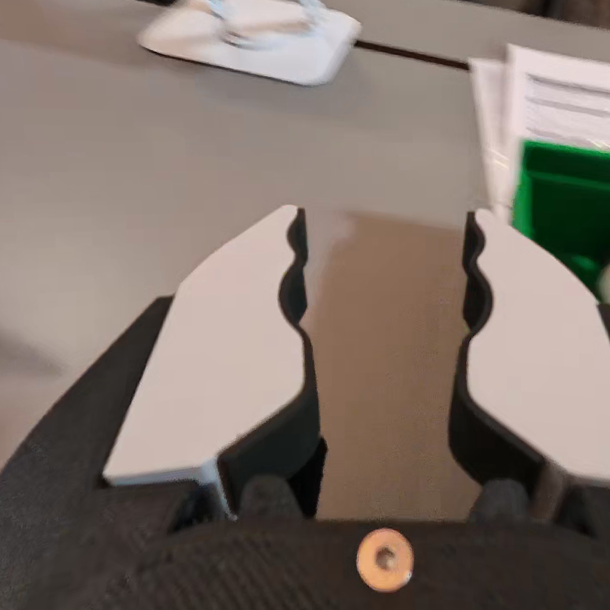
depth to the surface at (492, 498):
6.0cm
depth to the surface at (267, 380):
8.1cm
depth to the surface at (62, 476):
7.2cm
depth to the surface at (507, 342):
8.0cm
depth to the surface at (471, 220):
11.4cm
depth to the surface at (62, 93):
50.8cm
